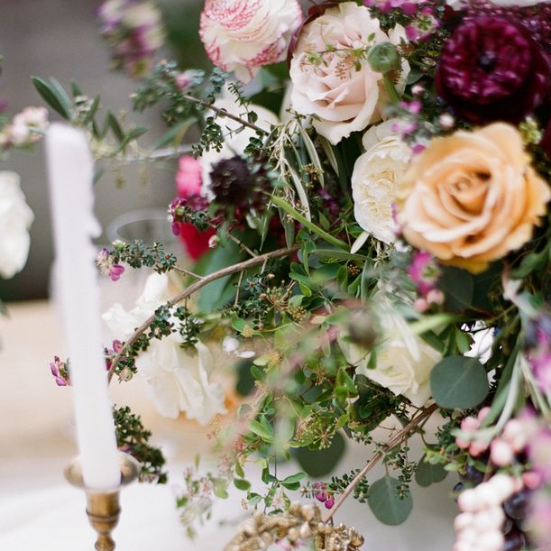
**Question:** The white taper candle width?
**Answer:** 1.8 cm

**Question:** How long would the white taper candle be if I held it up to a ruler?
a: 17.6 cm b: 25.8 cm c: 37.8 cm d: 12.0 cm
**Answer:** a

